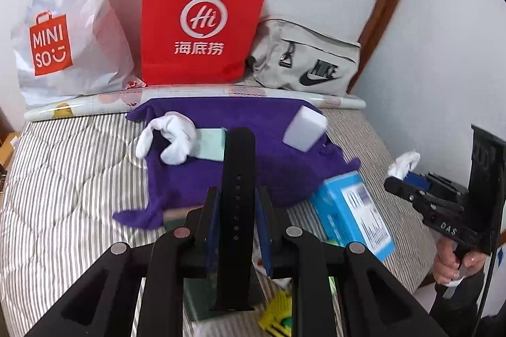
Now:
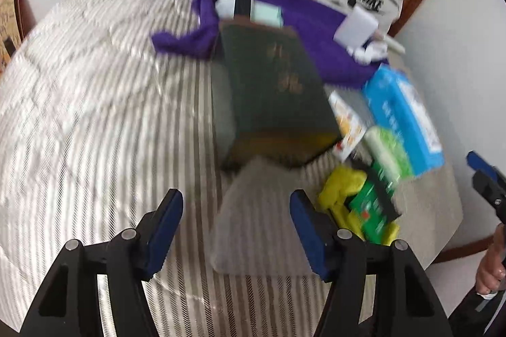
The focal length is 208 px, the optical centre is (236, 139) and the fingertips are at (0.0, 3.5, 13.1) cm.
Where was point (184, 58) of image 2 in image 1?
[145, 229]
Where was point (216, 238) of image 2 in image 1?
out of view
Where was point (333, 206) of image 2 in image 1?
[269, 328]
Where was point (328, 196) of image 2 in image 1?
[264, 323]
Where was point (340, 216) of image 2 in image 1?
[276, 333]
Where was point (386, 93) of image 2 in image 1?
[331, 208]
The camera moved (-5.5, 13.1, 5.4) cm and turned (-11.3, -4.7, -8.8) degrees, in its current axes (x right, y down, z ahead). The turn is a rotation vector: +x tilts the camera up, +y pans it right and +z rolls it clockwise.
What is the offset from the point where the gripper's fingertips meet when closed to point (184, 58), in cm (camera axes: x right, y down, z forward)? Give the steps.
Same point in image 1: (145, 229)
Lens distortion: too large to triangulate
Depth ≈ 20.7 cm
Right of the camera ≈ -5.7 cm
Down from the camera ≈ -8.8 cm
From the fingertips = (right, down, depth) - fingertips = (-5.7, -8.8, 20.7) - (0.0, 3.5, 13.1) = (-5.7, -12.3, 7.6) cm
Between the fingers? no
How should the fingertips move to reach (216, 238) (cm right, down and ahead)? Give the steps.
Same point in image 1: out of view, so can't triangulate
Depth ≈ 13.7 cm
Right of the camera ≈ -1.4 cm
Down from the camera ≈ 7.1 cm
From the fingertips = (right, down, depth) - fingertips = (-1.4, 7.1, 13.7) - (0.0, 3.5, 13.1) = (-1.4, 3.6, 0.6) cm
Between the fingers? no
